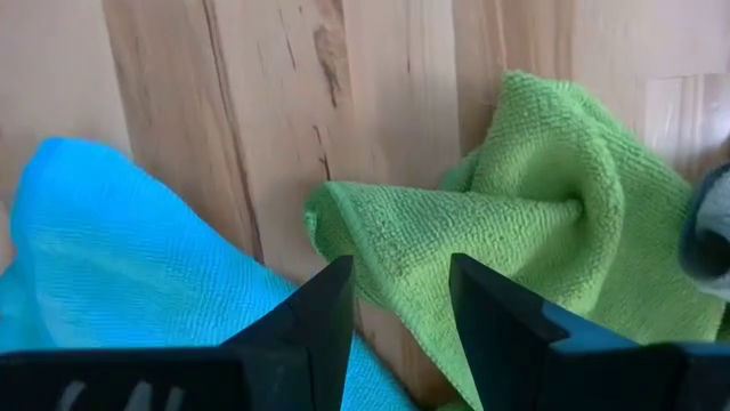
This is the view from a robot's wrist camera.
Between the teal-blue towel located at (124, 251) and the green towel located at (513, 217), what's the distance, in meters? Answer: approximately 0.138 meters
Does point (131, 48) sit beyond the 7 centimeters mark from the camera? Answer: yep
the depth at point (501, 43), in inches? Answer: approximately 6.0 inches
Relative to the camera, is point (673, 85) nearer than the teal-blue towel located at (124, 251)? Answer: nope
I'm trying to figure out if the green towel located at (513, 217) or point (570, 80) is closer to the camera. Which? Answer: the green towel located at (513, 217)
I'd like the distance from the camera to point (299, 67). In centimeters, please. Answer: approximately 14.3 centimeters
